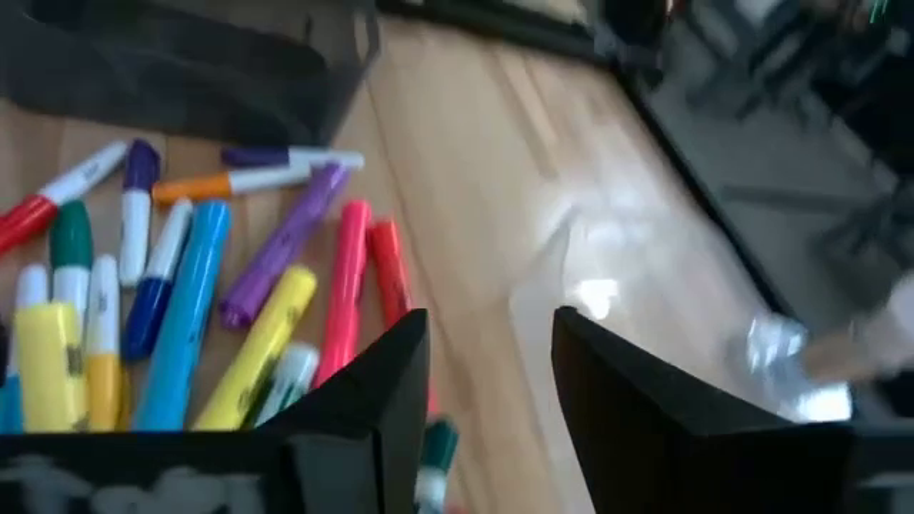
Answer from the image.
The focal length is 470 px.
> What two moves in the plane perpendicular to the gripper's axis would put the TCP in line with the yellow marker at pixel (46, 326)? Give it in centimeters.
Left by 16.2 centimeters, down by 3.0 centimeters
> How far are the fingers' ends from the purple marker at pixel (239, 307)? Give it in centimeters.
15.3 centimeters
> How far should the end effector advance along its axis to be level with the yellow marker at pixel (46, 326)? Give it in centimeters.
5.4 centimeters
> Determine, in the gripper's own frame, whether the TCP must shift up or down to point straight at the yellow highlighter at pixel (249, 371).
Down
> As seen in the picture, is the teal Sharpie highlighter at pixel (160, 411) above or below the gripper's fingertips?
Below
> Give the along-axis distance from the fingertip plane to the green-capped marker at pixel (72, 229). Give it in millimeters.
102 millimeters
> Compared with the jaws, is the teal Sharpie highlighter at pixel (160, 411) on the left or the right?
Left
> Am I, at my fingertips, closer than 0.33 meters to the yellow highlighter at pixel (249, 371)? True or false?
True
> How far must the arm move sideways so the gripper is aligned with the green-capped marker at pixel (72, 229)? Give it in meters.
Left by 0.184 meters
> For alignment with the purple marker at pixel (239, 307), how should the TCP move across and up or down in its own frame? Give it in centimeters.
Left by 11.1 centimeters, down by 4.4 centimeters
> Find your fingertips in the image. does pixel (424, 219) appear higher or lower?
Higher
